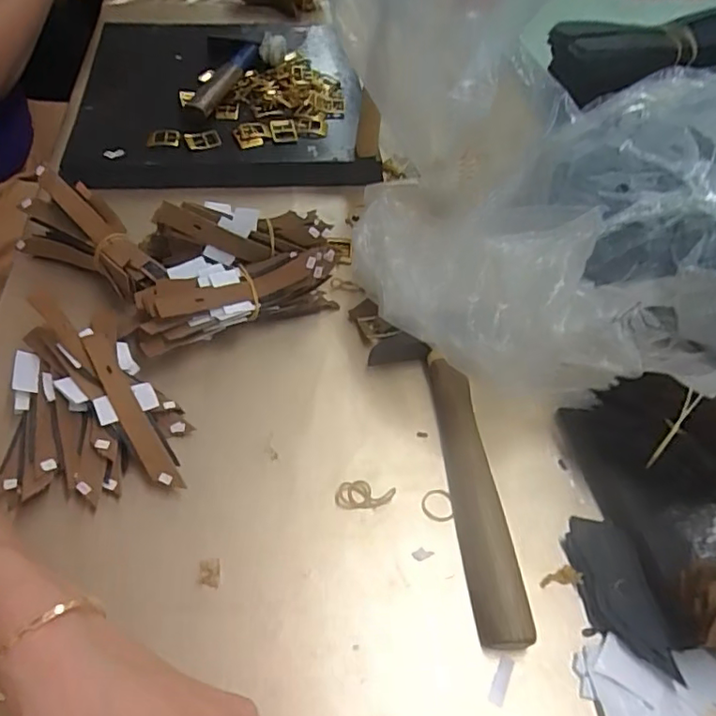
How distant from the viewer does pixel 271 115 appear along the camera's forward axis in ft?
1.829

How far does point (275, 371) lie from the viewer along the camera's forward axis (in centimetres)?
40.6

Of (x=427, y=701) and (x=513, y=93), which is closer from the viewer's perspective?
(x=427, y=701)

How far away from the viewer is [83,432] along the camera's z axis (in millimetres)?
354

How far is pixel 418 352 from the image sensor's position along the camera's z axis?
424mm

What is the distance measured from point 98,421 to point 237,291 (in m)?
0.132

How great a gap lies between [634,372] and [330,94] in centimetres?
39.3

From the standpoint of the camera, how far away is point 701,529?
0.353 meters

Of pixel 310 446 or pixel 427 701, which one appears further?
pixel 310 446

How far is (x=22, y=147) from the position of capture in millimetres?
642

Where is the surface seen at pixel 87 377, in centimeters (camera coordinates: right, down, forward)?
(-17.8, 1.3, 36.3)

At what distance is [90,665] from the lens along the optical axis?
20.5cm

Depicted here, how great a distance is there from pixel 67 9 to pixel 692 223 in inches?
34.32

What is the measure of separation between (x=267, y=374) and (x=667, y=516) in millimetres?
254

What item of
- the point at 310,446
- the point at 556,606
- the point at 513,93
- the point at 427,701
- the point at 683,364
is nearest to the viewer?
the point at 427,701

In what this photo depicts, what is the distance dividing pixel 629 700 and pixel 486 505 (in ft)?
0.369

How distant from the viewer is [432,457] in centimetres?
38.2

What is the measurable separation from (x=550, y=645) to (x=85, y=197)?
1.431ft

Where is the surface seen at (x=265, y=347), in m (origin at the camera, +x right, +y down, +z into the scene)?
(-0.069, -0.008, 0.417)

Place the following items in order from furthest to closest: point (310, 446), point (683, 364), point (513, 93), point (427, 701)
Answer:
point (513, 93), point (683, 364), point (310, 446), point (427, 701)

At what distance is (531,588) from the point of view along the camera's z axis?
1.119 feet

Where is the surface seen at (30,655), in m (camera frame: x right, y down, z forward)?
(-0.120, 0.109, 0.202)

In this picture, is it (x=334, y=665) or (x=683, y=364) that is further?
(x=683, y=364)
